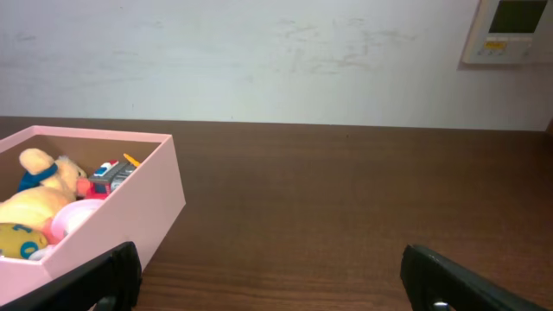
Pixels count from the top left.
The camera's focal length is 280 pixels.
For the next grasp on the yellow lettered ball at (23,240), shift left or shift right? left
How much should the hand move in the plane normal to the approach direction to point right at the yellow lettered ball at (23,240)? left 22.2 cm, down 10.0 cm
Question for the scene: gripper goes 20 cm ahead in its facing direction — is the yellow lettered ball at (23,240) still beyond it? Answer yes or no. no
